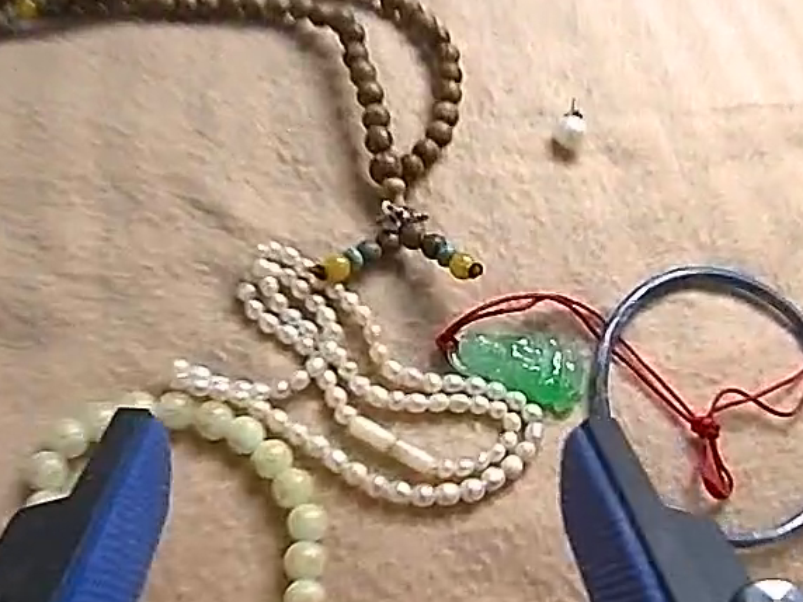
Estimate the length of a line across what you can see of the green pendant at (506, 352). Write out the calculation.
Actual span: about 2.9 cm
Opposite edges: (465, 333), (583, 390)
Span in pixels = sqrt((583 - 465)^2 + (390 - 333)^2) = 131 px
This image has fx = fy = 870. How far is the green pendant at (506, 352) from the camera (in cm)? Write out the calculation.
Distance from the camera = focal length * actual span / span in pixels = 870 * 2.9 / 131 = 19.3 cm
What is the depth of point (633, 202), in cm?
21.2
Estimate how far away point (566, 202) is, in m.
0.21
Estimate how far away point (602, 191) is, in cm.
21.2
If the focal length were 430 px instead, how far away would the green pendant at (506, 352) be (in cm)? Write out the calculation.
Distance from the camera = focal length * actual span / span in pixels = 430 * 2.9 / 131 = 9.5 cm
